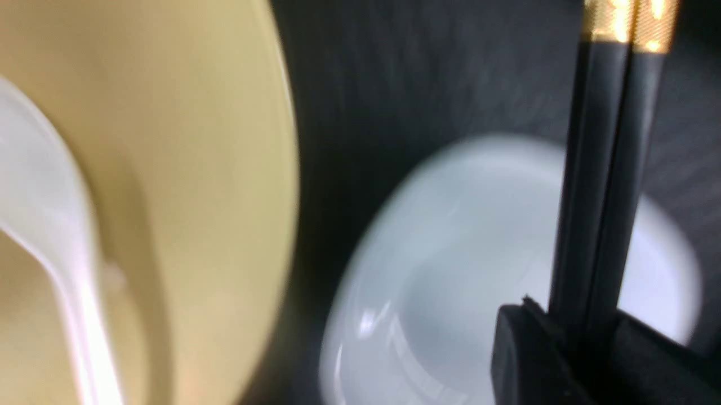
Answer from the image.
Question: Work out how far the surface at 96,313 is from the camera's viewpoint. Answer in inches.
Answer: 7.8 inches

Question: How far does the surface at 490,286 sit from the surface at 400,378? Answer in inches.
Answer: 2.1 inches

Question: What distance is there between the surface at 130,156 and the surface at 524,188? Answer in inches.
Answer: 5.9 inches

Question: Give the 3D distance separating the surface at 368,161 and the surface at 96,313. Answer in inches.
Answer: 4.8 inches

Question: Please report the distance between the lens and the surface at 368,161. Answer in inches.
Answer: 8.1 inches

Question: Depth reading at the surface at 524,188? Answer in inches.
Answer: 7.6 inches

